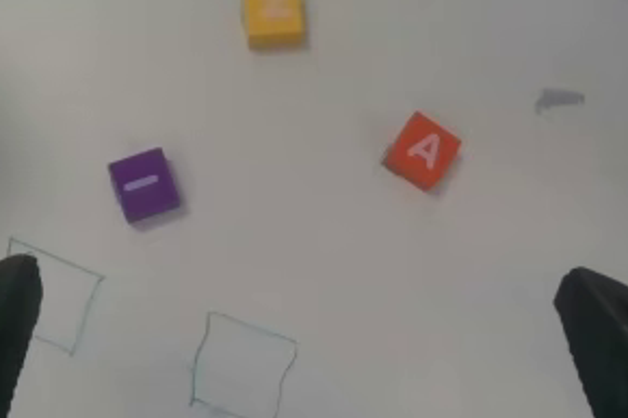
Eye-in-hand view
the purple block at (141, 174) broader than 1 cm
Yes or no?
yes

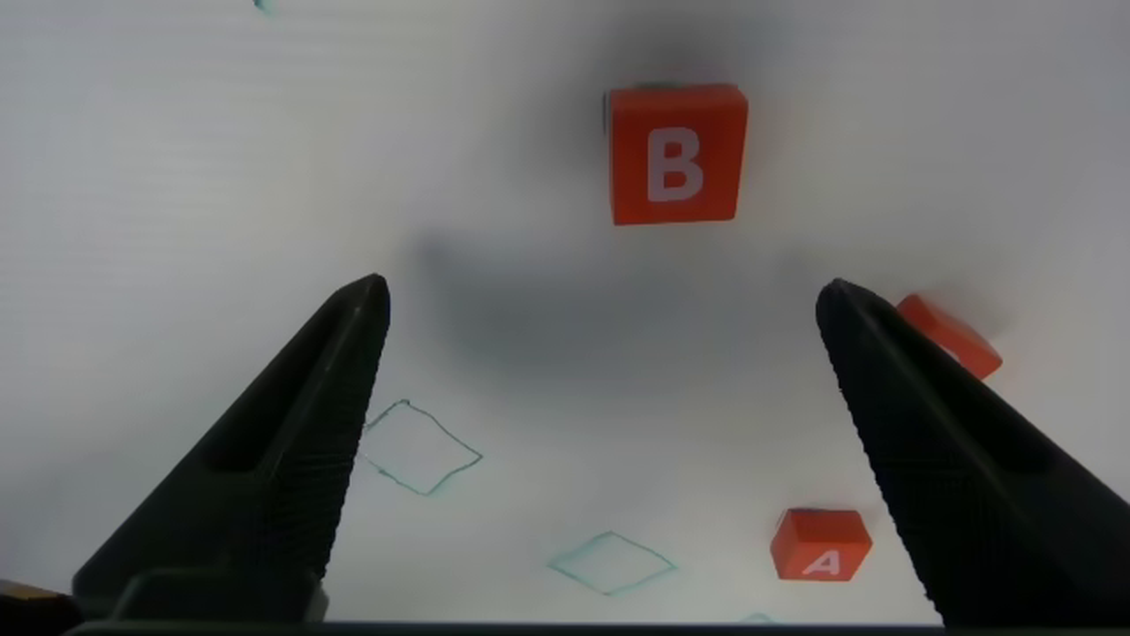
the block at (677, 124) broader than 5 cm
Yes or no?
no

